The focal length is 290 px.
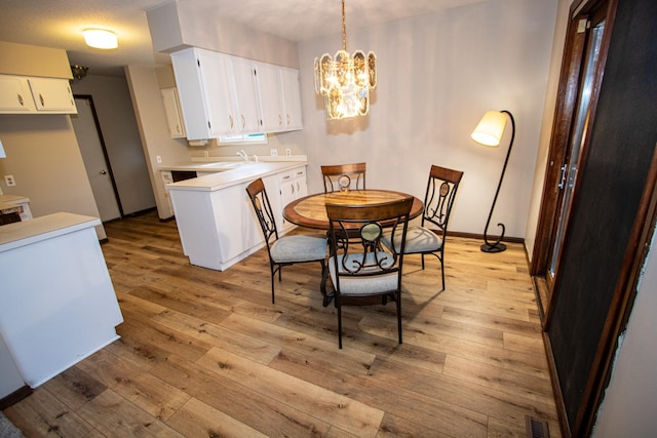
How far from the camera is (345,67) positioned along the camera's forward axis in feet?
7.22

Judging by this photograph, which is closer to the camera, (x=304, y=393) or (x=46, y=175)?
(x=304, y=393)

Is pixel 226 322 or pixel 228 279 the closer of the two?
pixel 226 322

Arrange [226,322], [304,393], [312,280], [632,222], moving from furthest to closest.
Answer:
[312,280] → [226,322] → [304,393] → [632,222]

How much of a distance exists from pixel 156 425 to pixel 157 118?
4.64 meters

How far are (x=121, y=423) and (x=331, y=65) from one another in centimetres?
263

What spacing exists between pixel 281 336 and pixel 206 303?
894 mm

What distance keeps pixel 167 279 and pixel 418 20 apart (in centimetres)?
387

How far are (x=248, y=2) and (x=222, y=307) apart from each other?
271cm

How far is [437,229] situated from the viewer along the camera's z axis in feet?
12.6

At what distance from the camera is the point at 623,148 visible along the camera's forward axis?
1136 millimetres

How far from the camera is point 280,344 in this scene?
80.0 inches

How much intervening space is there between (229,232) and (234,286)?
632 mm

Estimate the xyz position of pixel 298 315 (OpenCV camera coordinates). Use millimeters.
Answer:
(-244, 776, 2332)

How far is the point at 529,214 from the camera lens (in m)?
3.14

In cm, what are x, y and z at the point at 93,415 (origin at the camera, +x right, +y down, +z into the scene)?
(-129, 108, 159)

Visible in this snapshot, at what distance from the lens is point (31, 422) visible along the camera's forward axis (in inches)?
62.2

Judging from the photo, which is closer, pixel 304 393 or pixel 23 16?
pixel 304 393

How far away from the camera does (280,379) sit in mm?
1751

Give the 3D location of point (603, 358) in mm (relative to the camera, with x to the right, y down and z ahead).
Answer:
(992, 504, 1047)

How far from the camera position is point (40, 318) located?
178cm

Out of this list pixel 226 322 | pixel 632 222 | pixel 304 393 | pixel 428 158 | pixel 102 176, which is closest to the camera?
pixel 632 222

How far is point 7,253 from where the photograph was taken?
5.29ft
